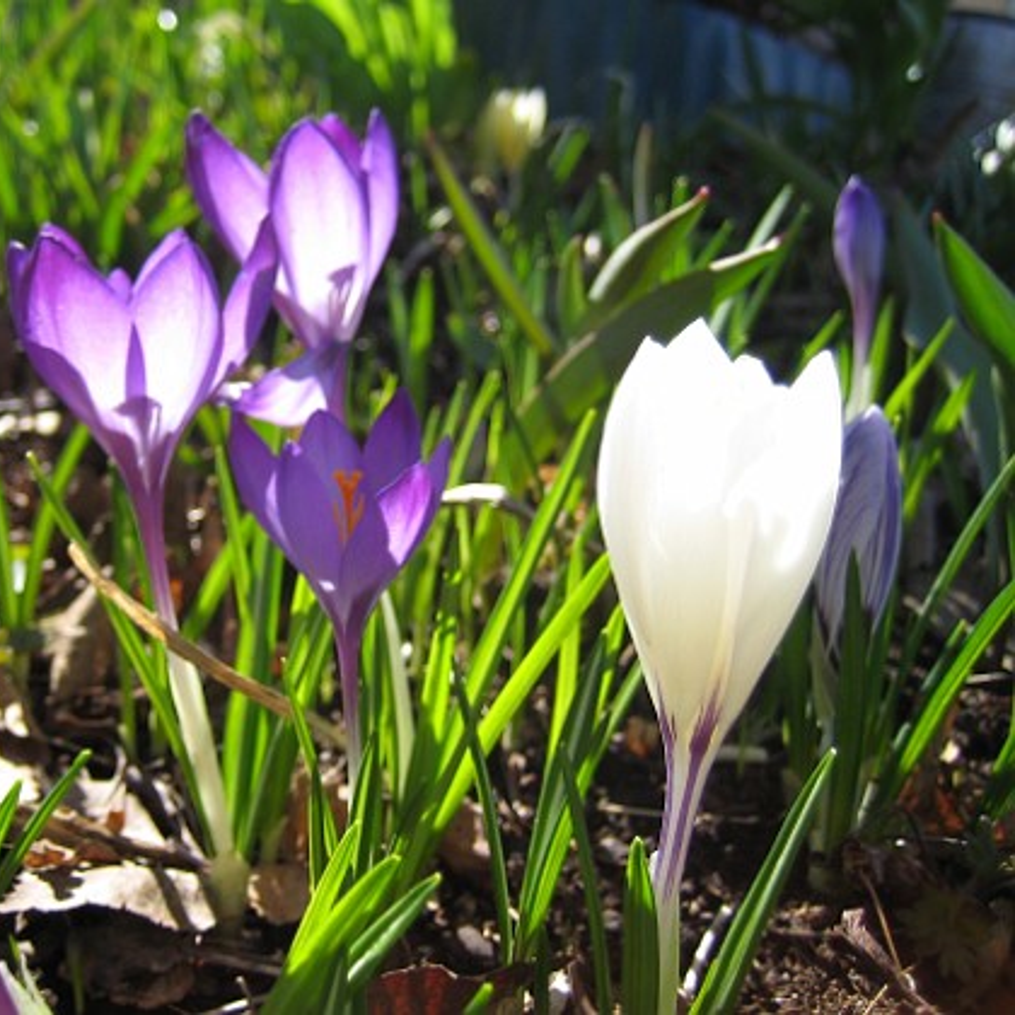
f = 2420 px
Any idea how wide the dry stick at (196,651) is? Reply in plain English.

Around 0.3 centimetres across.

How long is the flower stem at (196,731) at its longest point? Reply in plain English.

Around 7.7 centimetres long.

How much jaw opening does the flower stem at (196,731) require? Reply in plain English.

I'd estimate 0.5 centimetres.

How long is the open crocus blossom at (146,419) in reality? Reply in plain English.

around 11.1 centimetres

